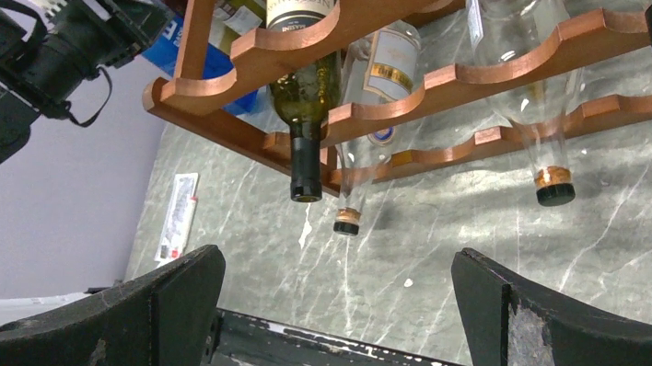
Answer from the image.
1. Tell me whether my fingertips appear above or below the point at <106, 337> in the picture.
The fingertips appear above the point at <106, 337> in the picture.
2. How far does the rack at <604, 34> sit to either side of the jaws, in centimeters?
Just about 16.3 centimetres to the right.
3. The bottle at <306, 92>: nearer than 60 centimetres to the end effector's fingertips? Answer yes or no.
yes
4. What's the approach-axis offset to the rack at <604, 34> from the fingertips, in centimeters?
It's 16.1 centimetres.
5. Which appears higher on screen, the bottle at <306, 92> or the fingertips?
In the image, the bottle at <306, 92> appears higher than the fingertips.
